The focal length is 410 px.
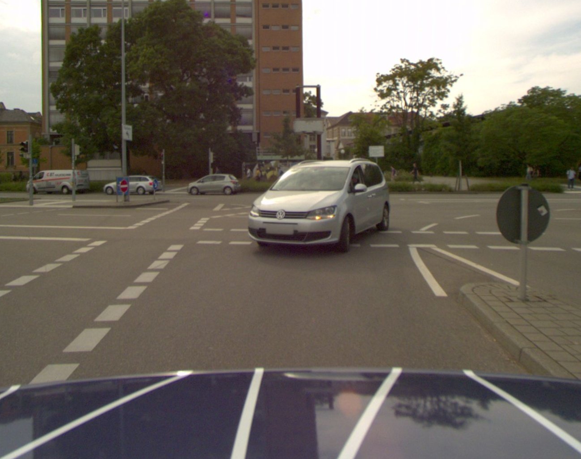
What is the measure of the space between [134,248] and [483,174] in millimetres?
44674

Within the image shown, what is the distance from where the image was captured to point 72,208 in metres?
18.5

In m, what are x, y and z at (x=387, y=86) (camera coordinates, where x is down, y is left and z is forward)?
(-21.92, -14.76, 61.31)

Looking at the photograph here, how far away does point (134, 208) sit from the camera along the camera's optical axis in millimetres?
17689

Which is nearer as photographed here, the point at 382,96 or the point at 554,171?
the point at 554,171

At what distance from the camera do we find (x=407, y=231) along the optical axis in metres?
10.5

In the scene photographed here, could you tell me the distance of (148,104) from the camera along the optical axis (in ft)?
120

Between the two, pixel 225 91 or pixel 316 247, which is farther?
pixel 225 91

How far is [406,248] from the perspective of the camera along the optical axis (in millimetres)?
8346

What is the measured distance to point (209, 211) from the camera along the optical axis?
16755 millimetres

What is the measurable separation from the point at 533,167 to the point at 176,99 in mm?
33165

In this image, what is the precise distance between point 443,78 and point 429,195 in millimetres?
37412

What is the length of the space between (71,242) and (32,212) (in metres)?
10.0

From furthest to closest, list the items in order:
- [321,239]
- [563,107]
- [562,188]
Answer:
[563,107]
[562,188]
[321,239]

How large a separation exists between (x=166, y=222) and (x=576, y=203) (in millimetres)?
18765

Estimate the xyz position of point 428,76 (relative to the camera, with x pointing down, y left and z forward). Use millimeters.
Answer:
(-21742, -19333, 56655)

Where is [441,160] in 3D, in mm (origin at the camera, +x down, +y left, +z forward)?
(-8336, -17703, 49131)

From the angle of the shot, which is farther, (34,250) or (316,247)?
(34,250)

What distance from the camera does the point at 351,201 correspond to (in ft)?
25.6

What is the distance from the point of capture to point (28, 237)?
9.71m

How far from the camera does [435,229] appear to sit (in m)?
10.9

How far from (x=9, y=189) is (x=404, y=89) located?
5035 centimetres

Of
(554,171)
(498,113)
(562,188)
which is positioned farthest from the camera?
(554,171)
